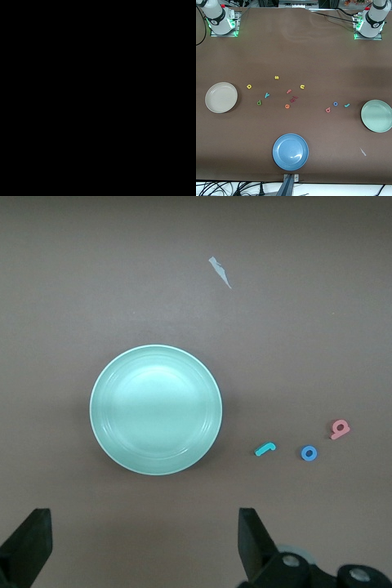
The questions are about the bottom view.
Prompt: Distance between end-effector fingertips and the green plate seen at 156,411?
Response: It's 334 mm.

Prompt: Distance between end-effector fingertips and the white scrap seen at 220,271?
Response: It's 404 mm.

